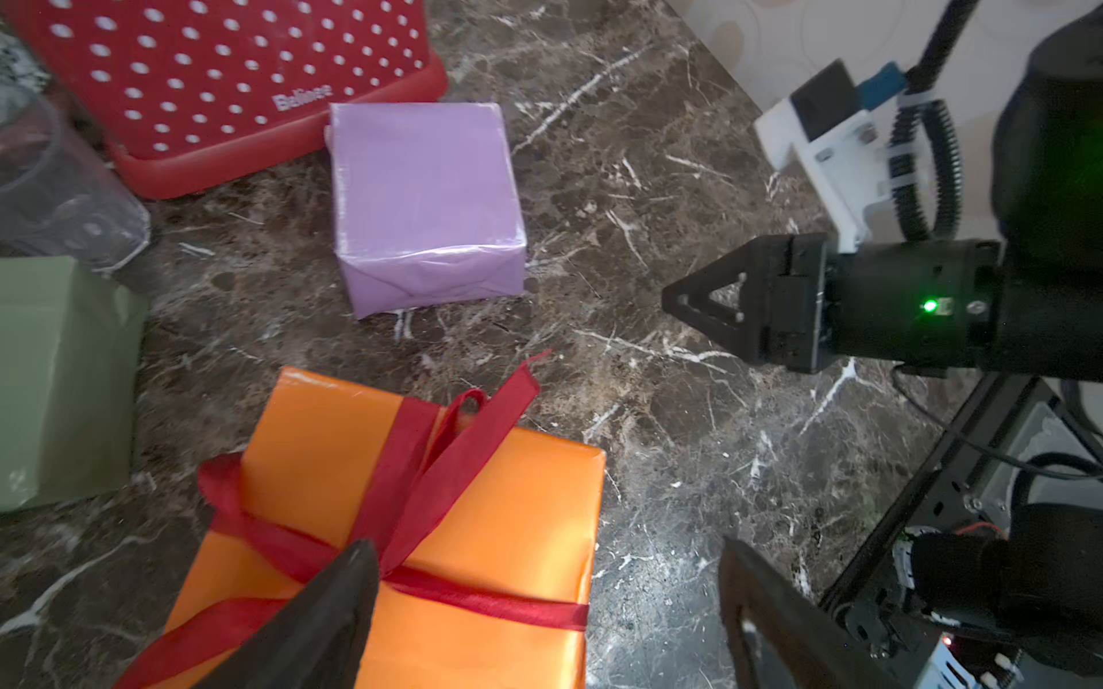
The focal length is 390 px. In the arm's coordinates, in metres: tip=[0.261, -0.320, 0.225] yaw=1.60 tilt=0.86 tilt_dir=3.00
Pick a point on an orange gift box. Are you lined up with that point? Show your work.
Orange gift box: pixel (489, 506)
Going straight down, the gripper lands at: (503, 534)
Error right in the picture ≈ -0.009 m
Error up in the picture ≈ 0.012 m
Picture right, in the arm's axes = (cos(yaw), sin(yaw)) = (cos(1.60), sin(1.60)) = (-0.029, 1.000)
Picture up, in the arm's axes = (-sin(yaw), cos(yaw)) = (-1.000, -0.029)
Move = error right × picture right + error up × picture up = -0.009 × (-0.029, 1.000) + 0.012 × (-1.000, -0.029) = (-0.012, -0.009) m
Goal = tip + move = (0.261, -0.320) + (-0.012, -0.009) = (0.249, -0.329) m
Length of the move = √((-0.012)² + (-0.009)²) = 0.015 m
Lined up (within 0.02 m)? 0.015 < 0.02, so yes
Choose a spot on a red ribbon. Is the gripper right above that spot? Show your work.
Red ribbon: pixel (454, 453)
Going straight down, the gripper lands at: (503, 534)
Error right in the picture ≈ -0.027 m
Error up in the picture ≈ 0.035 m
Picture right, in the arm's axes = (cos(yaw), sin(yaw)) = (cos(1.60), sin(1.60)) = (-0.029, 1.000)
Picture up, in the arm's axes = (-sin(yaw), cos(yaw)) = (-1.000, -0.029)
Move = error right × picture right + error up × picture up = -0.027 × (-0.029, 1.000) + 0.035 × (-1.000, -0.029) = (-0.034, -0.028) m
Goal = tip + move = (0.261, -0.320) + (-0.034, -0.028) = (0.227, -0.348) m
Length of the move = √((-0.034)² + (-0.028)²) = 0.044 m
Lined up (within 0.02 m)? 0.044 ≥ 0.02, so no
